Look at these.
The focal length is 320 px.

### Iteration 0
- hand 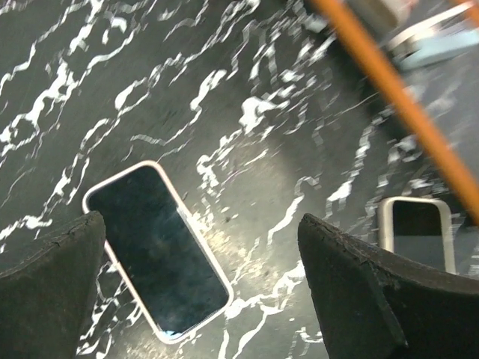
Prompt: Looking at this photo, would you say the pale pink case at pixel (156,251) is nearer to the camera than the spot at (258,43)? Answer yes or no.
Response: yes

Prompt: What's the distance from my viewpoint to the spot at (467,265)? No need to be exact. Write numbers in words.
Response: thirty-eight centimetres

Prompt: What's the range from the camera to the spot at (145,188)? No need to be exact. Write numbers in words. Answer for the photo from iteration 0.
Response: twenty-nine centimetres

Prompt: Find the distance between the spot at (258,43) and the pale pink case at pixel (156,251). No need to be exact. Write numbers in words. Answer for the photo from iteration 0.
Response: twenty-four centimetres


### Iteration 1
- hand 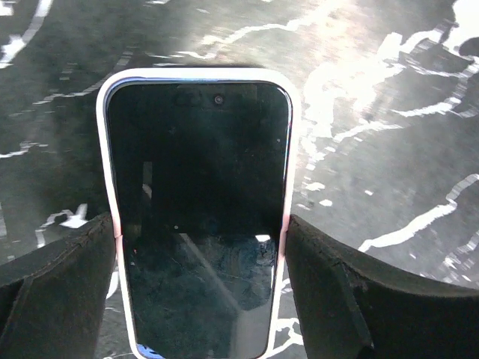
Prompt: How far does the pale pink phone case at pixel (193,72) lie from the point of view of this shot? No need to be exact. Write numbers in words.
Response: twelve centimetres

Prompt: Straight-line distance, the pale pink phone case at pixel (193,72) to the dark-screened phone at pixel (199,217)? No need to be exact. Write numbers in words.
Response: six centimetres

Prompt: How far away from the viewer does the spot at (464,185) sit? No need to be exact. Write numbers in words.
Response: eighteen centimetres


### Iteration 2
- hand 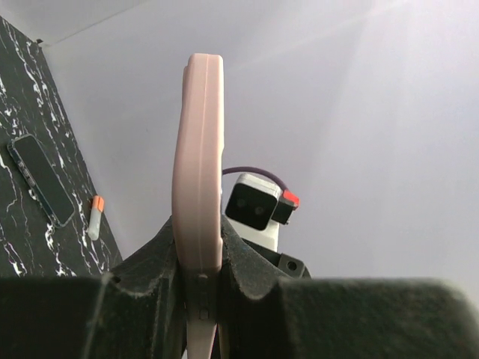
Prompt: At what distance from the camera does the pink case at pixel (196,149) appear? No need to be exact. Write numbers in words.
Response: nine centimetres

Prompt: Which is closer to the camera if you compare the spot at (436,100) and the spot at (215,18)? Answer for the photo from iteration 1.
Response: the spot at (215,18)

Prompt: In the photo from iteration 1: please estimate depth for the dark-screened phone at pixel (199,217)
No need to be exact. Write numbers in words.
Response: fourteen centimetres

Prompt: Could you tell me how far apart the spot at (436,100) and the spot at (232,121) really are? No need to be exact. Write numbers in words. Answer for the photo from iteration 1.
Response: ten centimetres

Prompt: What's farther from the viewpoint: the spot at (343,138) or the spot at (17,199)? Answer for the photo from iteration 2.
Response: the spot at (343,138)

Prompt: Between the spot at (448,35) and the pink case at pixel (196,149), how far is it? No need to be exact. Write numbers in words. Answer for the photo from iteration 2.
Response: ninety-two centimetres

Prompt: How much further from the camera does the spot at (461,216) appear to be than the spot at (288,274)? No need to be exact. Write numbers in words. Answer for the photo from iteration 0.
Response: seven centimetres

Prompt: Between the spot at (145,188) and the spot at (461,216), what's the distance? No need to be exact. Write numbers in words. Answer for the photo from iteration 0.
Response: thirty-five centimetres

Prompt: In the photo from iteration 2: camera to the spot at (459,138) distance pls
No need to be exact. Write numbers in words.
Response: seventy-eight centimetres

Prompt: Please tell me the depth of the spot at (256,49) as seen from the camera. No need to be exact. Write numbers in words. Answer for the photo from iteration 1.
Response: thirteen centimetres

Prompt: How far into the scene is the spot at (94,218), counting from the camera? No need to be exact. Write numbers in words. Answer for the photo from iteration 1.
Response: thirteen centimetres

